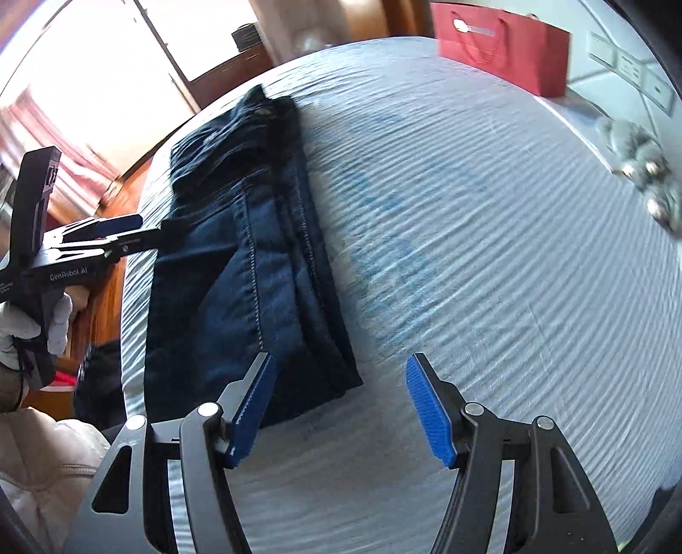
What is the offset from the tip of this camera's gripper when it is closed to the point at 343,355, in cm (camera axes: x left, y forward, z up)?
(-0.3, 4.4, -0.7)

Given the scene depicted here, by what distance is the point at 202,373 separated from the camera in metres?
0.183

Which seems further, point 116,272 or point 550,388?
point 116,272

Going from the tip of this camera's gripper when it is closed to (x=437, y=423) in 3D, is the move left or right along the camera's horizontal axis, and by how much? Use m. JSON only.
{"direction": "right", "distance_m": 0.032}

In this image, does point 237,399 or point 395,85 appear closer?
point 237,399

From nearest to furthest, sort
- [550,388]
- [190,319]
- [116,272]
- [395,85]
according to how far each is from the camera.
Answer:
1. [550,388]
2. [190,319]
3. [395,85]
4. [116,272]

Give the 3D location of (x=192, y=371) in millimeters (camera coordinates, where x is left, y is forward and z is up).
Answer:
(120, 186, -67)

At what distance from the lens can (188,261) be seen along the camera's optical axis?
232 millimetres

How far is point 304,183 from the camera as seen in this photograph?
0.267 metres

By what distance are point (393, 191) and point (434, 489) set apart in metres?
0.248

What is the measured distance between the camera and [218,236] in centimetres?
24.2

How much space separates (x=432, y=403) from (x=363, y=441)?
87mm

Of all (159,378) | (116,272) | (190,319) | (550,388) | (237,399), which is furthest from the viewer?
(116,272)

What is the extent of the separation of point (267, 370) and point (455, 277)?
5.73 inches

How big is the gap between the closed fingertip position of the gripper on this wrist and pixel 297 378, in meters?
0.044

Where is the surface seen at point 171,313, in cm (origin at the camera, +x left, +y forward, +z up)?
(15.7, 21.3, -2.3)

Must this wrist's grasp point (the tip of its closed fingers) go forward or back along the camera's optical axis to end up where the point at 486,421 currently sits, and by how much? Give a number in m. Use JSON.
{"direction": "back", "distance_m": 0.063}

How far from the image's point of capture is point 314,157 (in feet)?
0.992

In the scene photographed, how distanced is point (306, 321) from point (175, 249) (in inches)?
7.38

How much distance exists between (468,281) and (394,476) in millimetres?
142

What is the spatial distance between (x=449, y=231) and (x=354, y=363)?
130 mm

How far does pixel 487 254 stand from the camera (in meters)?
0.181

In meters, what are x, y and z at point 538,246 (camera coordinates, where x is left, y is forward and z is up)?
(-0.167, 0.170, 0.036)

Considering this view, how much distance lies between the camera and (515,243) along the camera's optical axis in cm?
17.8

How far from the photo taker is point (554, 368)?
0.127 metres

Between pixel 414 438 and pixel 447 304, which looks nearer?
pixel 414 438

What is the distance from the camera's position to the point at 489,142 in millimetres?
242
